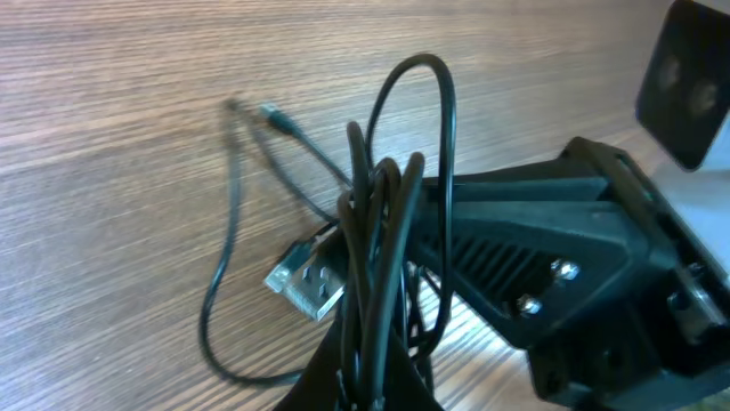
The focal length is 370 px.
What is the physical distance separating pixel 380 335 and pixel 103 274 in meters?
0.159

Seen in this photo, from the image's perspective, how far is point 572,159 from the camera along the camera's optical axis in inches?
5.84

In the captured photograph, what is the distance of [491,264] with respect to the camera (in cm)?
12.7

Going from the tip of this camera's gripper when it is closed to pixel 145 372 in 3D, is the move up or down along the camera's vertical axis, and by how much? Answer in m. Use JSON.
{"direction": "down", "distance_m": 0.046}

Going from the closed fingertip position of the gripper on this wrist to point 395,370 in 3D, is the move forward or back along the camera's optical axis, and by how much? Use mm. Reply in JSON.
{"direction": "back", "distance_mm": 29}

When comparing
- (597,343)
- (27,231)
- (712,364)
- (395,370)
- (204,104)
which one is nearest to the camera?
(395,370)

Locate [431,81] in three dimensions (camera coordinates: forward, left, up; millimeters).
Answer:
(294, -52, 99)

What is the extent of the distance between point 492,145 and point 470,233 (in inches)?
9.05

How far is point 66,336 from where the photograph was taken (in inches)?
6.37

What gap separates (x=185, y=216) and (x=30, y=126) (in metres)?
0.074

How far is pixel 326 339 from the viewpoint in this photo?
80 mm

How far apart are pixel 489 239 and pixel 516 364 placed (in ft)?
0.855

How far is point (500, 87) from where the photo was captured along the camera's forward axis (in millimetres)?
340

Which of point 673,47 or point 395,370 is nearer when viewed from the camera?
point 395,370

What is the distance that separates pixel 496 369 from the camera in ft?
1.022

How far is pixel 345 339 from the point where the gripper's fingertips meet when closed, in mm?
19

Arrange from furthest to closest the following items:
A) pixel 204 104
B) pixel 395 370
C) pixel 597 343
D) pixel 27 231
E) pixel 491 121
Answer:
pixel 491 121 → pixel 204 104 → pixel 27 231 → pixel 597 343 → pixel 395 370

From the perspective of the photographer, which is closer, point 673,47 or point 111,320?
point 673,47

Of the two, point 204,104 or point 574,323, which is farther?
point 204,104

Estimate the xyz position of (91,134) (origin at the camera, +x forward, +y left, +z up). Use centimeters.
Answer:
(17.2, 12.9, 3.4)

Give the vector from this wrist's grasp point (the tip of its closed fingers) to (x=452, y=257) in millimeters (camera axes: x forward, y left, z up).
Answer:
(30, -30, 17)

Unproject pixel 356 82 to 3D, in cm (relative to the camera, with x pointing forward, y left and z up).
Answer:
(25.5, 0.6, 8.5)

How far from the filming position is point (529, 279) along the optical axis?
0.128 m

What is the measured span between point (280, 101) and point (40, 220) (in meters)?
0.131

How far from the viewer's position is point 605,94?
45.3cm

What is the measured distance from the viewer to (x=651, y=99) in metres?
0.128

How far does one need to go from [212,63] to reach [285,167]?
0.069m
